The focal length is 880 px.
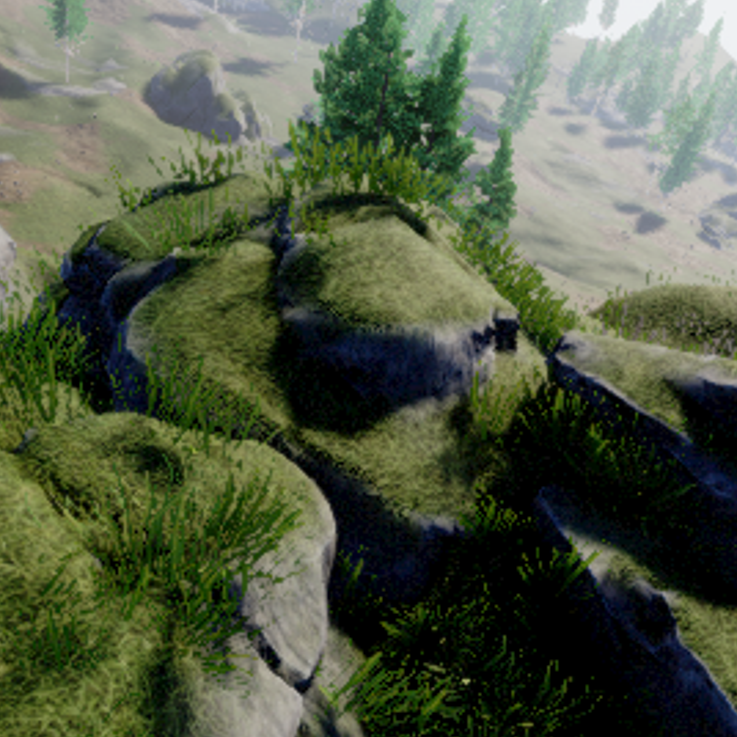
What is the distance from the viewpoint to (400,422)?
809 cm

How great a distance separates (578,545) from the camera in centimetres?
708

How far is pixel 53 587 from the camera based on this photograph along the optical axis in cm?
435

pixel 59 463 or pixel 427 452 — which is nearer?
pixel 59 463

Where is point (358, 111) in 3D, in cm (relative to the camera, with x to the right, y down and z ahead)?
(-19, -892, 3513)

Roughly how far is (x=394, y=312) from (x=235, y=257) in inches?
84.1

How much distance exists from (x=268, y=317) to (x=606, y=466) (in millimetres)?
3429

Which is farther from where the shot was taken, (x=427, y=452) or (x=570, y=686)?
(x=427, y=452)

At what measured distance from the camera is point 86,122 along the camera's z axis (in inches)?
3114

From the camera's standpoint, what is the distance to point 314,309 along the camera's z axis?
8236 mm

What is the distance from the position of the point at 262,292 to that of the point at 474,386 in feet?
7.33

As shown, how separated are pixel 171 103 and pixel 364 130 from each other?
5703 cm

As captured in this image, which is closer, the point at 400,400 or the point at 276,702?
the point at 276,702

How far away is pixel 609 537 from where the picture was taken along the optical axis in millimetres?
7432

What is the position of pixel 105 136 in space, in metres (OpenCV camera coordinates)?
(-20.69, -17.50, 78.13)

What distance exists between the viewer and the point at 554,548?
7.52 metres

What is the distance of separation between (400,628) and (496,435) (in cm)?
249

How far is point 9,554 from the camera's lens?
14.7 ft

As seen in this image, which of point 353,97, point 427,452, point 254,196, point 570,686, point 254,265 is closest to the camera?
point 570,686

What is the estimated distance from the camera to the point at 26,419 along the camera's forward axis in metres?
5.98

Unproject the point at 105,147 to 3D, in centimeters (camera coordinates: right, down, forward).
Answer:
(-2041, -1641, 7683)

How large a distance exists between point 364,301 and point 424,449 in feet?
4.77

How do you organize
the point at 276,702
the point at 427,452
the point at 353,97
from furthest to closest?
the point at 353,97, the point at 427,452, the point at 276,702
